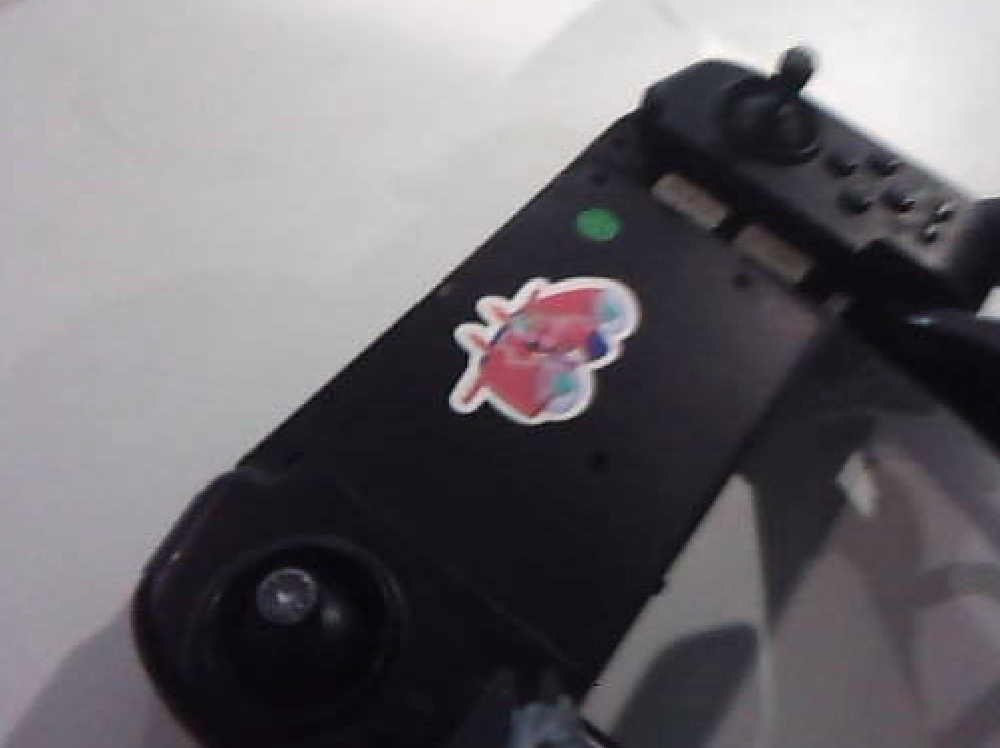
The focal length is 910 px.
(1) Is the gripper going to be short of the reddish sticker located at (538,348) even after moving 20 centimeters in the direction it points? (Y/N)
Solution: N
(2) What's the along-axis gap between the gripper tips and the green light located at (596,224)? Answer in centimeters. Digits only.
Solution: 15
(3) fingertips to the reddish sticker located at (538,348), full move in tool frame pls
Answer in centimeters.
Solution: 1 to the left, 2 down, 11 forward
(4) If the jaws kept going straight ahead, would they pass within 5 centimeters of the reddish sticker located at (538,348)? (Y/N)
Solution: Y
